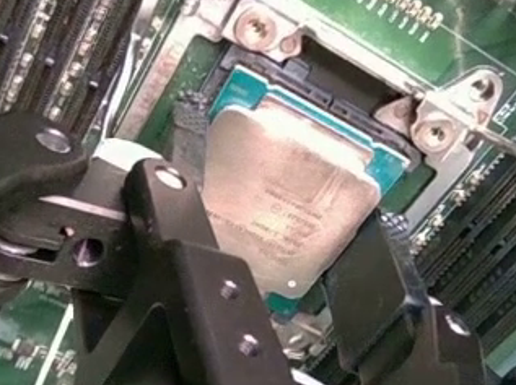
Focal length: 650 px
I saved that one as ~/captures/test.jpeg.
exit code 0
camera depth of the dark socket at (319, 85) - 145 millimeters
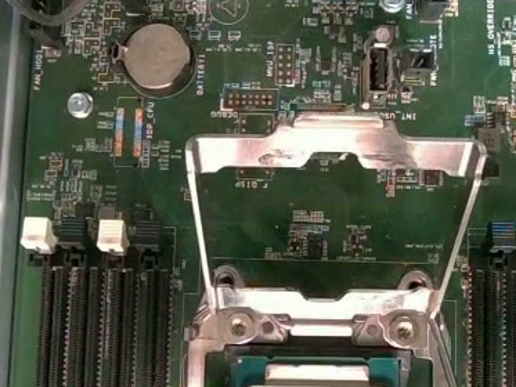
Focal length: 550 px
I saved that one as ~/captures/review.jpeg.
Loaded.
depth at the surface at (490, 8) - 167 millimeters
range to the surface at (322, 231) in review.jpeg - 162 millimeters
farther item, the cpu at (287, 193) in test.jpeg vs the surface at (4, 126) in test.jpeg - the cpu at (287, 193) in test.jpeg
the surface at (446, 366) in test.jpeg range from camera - 102 millimeters
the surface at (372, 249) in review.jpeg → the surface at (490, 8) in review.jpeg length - 83 millimeters
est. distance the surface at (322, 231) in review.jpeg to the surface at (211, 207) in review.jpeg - 34 millimeters
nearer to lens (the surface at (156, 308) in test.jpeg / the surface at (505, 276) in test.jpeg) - the surface at (156, 308) in test.jpeg
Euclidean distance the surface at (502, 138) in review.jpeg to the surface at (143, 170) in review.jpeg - 109 millimeters
